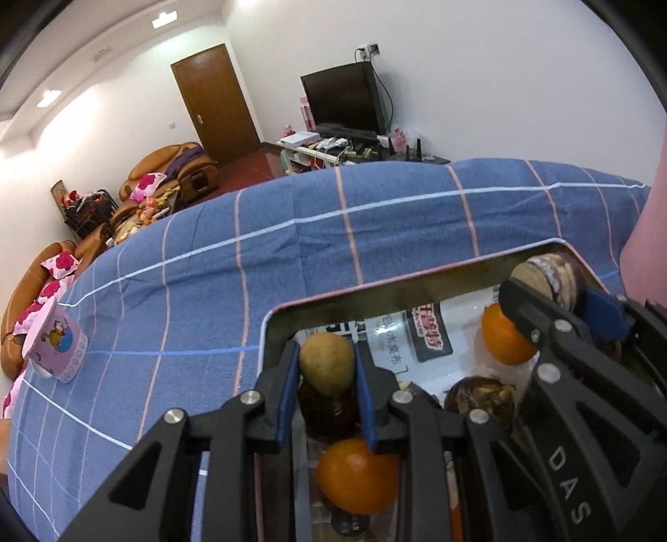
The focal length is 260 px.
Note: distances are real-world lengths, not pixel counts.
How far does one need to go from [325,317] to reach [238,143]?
14.255ft

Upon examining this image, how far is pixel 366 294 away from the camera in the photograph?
0.441 feet

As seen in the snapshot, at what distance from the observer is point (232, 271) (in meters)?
0.20

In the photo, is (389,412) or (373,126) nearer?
(389,412)

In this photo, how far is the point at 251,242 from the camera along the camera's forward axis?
194 mm

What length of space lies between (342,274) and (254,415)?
0.12 meters

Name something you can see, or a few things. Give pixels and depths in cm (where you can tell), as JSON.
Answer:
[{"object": "small green-brown fruit", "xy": [326, 362], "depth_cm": 10.2}, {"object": "metal tray", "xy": [375, 288], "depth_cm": 13.1}, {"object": "blue checked cloth", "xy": [292, 250], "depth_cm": 18.6}, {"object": "pink cartoon cup", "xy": [56, 346]}, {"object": "dark brown fruit", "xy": [480, 396], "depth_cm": 9.2}]

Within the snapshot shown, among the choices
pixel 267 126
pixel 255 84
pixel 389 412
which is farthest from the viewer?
pixel 267 126

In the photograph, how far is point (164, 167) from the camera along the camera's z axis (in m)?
2.71

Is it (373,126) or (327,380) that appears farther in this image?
(373,126)

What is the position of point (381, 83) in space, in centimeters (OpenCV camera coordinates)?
(30.5, -110.8, 105.6)

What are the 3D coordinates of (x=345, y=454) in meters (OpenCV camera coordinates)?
(0.008, 0.070, 0.089)

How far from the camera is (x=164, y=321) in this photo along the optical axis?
0.679ft

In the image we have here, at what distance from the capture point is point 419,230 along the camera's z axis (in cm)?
17.0

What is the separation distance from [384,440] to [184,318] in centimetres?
20.0

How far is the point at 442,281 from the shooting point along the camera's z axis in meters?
0.13

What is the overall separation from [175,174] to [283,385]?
3461 millimetres

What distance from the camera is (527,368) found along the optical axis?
4.41 inches
